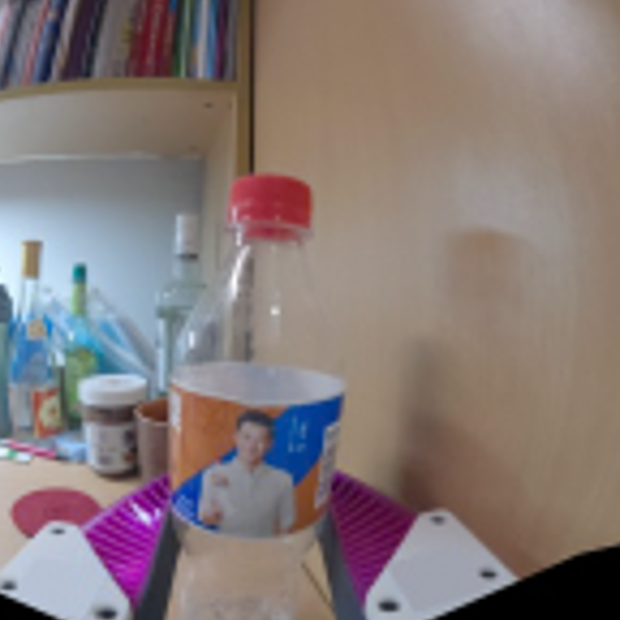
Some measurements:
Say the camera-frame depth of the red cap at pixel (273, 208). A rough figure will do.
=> 11 cm, roughly.
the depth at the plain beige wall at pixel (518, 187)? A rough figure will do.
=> 11 cm or so.
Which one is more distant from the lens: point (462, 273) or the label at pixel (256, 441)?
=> Point (462, 273) is further.
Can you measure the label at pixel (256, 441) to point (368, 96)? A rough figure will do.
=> Estimated: 20 cm.
